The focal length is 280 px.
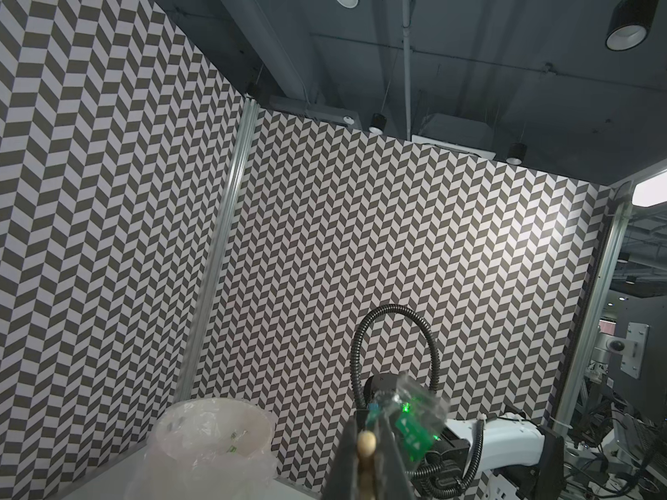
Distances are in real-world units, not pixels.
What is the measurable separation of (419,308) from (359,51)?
2612mm

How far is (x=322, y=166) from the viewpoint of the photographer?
79.5 cm

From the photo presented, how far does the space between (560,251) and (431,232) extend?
0.982 feet

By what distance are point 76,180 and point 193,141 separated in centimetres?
25.6

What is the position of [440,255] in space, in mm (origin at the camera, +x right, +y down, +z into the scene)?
(278, 15, 701)

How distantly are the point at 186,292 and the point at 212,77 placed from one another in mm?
512

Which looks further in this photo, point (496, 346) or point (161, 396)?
point (161, 396)

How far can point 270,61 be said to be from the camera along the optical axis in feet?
7.89

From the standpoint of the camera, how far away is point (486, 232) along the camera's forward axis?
67.8 cm

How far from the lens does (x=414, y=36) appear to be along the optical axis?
2.31m

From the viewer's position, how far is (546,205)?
0.65m

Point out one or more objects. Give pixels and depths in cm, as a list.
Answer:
- dark open ceiling [490, 65]: 228.5 cm

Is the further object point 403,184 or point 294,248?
point 294,248

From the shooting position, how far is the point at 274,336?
803 millimetres

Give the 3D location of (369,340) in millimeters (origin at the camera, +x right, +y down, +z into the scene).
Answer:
(99, 228, 732)

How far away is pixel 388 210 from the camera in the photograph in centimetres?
74.1

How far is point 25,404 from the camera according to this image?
497mm

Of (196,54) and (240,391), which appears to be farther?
(240,391)
